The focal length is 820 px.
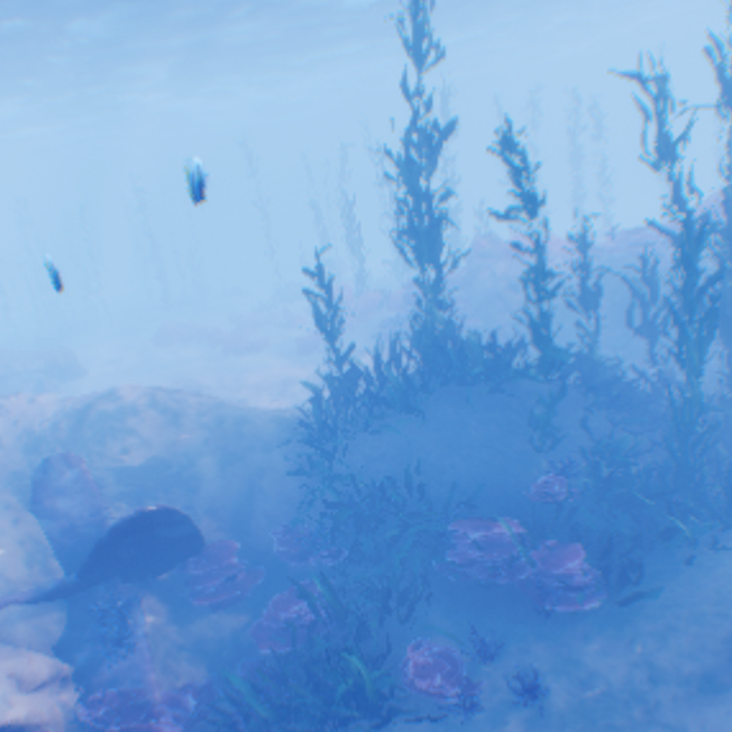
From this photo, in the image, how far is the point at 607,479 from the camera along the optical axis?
12756mm

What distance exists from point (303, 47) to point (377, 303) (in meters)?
21.7

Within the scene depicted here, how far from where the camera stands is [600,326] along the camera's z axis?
74.1 ft

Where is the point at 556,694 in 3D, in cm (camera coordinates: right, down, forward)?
(250, 434, 1013)

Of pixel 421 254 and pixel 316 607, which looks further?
pixel 421 254

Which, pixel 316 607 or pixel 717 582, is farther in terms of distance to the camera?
pixel 316 607

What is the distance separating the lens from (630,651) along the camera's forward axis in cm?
1041

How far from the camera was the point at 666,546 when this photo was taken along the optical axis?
40.0 feet

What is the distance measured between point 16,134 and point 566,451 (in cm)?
5922

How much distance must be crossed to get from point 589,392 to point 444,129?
16.7 feet

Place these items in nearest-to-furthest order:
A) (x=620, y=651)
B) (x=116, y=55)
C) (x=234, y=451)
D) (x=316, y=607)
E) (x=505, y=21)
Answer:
1. (x=620, y=651)
2. (x=316, y=607)
3. (x=234, y=451)
4. (x=116, y=55)
5. (x=505, y=21)

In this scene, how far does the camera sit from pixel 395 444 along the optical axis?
47.0 ft

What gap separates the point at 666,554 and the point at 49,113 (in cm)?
5274

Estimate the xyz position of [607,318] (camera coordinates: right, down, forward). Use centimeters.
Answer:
(673, -108, 2332)

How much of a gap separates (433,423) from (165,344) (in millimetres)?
26755

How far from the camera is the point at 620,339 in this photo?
22762 mm

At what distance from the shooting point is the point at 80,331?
49.0m

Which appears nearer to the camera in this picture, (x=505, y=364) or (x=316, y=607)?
(x=316, y=607)

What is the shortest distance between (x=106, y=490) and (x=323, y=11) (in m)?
30.0

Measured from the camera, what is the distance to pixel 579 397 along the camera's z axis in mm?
15036

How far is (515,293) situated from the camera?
25350 mm

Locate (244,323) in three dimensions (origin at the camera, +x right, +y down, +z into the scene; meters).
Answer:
(-5.87, -1.66, 40.57)

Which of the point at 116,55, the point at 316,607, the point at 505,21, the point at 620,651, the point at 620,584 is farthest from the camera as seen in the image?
the point at 505,21
